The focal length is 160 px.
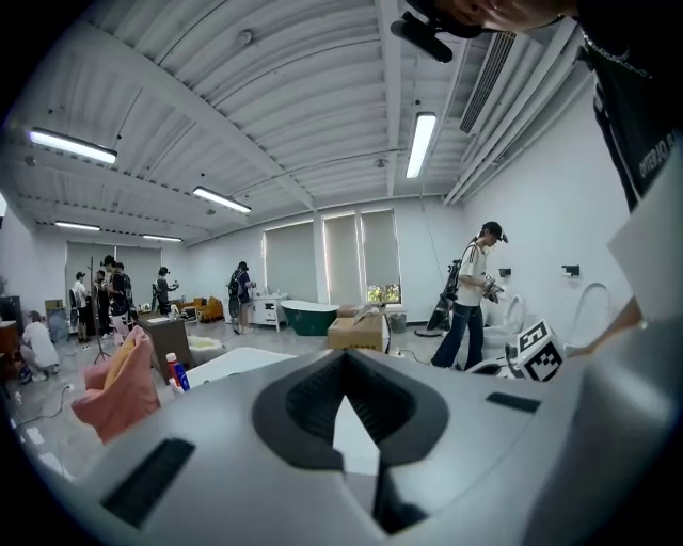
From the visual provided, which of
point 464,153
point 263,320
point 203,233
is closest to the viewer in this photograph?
point 464,153

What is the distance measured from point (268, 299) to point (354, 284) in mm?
2026

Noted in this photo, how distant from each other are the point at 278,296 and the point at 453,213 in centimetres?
437.3

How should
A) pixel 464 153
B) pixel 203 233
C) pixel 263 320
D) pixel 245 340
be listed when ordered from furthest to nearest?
1. pixel 203 233
2. pixel 263 320
3. pixel 245 340
4. pixel 464 153

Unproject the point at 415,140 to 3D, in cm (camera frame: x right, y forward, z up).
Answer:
(81.3, 137.0, 147.5)

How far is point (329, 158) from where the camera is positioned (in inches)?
82.64

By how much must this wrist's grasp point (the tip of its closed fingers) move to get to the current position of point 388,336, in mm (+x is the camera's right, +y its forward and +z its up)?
(611, 1867, -757)

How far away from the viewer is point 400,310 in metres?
3.323

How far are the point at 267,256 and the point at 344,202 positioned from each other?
2.493 m

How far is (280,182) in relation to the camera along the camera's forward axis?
230.4 cm

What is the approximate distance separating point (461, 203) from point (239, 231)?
589.9cm

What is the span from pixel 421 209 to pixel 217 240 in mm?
6001

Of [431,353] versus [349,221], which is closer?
[431,353]

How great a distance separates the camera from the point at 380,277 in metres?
3.498

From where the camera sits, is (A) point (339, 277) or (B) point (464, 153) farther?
(A) point (339, 277)

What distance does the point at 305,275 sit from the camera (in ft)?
12.675

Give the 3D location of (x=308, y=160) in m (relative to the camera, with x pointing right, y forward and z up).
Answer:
(-0.489, 2.109, 1.722)

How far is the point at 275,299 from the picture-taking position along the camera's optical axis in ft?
11.434

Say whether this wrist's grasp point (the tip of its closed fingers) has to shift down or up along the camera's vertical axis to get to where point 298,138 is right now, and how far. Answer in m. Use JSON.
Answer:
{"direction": "up", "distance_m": 1.766}

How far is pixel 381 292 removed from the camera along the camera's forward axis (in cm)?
349.9

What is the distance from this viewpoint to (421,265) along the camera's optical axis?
3.210 m

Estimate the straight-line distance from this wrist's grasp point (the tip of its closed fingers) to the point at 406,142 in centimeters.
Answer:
262.1

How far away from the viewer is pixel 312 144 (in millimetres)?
1773

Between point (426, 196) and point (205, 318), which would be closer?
point (426, 196)

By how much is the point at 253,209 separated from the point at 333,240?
7.073 feet

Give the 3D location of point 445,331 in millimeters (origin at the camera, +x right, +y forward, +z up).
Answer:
(1910, 2572, -1045)

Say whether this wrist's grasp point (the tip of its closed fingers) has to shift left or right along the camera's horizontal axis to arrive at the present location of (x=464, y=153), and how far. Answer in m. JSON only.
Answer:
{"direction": "right", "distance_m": 1.873}
